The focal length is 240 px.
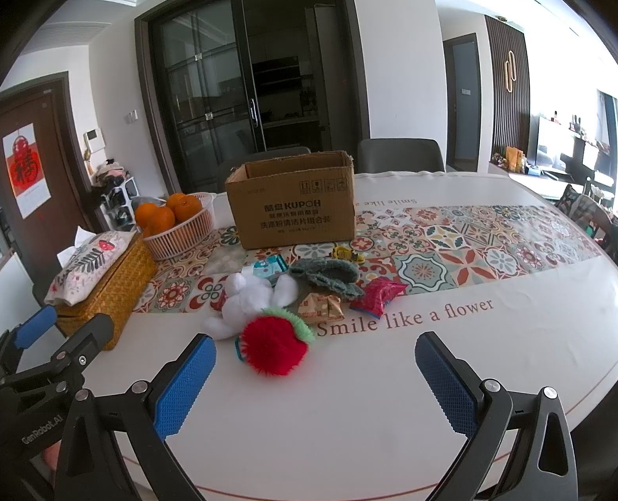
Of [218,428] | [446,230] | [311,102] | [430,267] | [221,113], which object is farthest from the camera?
[311,102]

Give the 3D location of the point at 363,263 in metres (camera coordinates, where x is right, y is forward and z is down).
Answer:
(0.095, 0.414, 0.023)

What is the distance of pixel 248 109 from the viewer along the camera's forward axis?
4.766 ft

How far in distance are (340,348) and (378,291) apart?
0.09m

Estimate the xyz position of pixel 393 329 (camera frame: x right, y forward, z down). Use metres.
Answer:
(0.112, 0.294, 0.104)

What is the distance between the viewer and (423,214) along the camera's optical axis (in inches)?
21.03

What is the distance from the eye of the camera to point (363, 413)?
0.21 m

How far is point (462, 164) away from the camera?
282.8 centimetres

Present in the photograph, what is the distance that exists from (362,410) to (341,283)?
161 millimetres

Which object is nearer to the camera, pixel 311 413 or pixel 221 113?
pixel 311 413

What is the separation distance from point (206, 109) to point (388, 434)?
1.94 m

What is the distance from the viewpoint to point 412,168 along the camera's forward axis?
0.86 meters

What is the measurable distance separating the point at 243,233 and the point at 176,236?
0.18m

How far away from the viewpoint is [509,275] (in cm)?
32.9

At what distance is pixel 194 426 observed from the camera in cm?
20.8

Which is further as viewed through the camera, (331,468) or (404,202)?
(404,202)

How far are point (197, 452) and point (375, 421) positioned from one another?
0.21 meters

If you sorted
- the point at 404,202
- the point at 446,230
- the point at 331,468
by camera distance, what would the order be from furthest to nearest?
the point at 404,202 > the point at 446,230 > the point at 331,468

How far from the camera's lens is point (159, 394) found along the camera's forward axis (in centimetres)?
5.9

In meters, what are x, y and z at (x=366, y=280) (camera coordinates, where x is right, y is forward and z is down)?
(0.092, 0.380, 0.048)

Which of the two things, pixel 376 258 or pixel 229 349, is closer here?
pixel 229 349

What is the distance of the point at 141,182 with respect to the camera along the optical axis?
1.61 metres

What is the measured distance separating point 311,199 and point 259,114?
1433 millimetres
